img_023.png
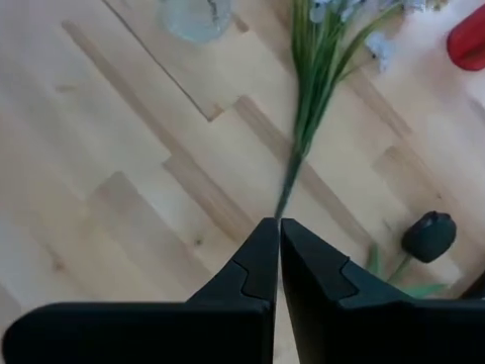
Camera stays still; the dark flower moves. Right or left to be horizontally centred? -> left
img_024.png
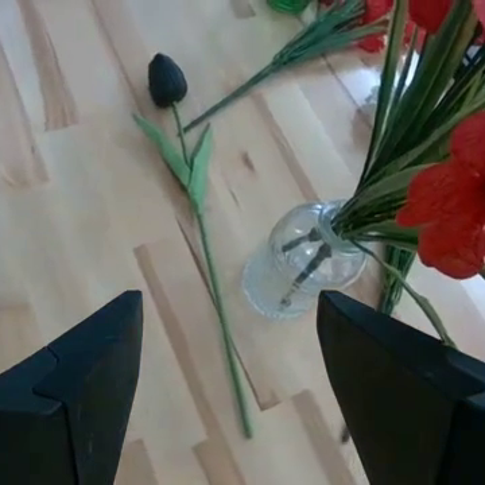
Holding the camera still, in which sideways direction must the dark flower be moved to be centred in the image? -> right
